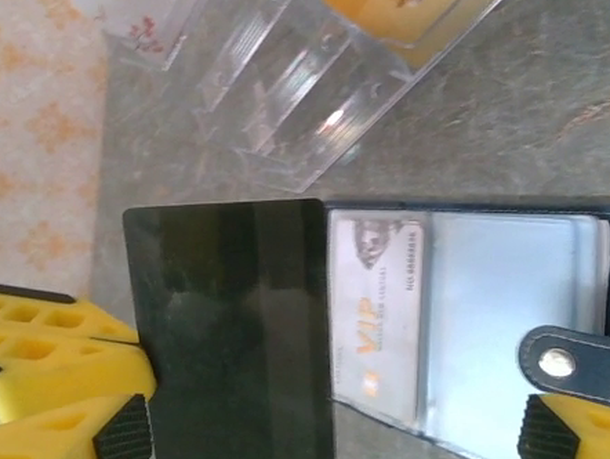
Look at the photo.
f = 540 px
### I need the depth offset of pixel x=544, y=112 relative to pixel x=117, y=433, please. I need it in meters.
0.110

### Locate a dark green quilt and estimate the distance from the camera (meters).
No dark green quilt in view

### Estimate depth: the card holder seen at x=514, y=303. I need it in meters.
0.194

### does pixel x=512, y=192 exceed 0.1m in distance from the camera
Answer yes or no.
Yes

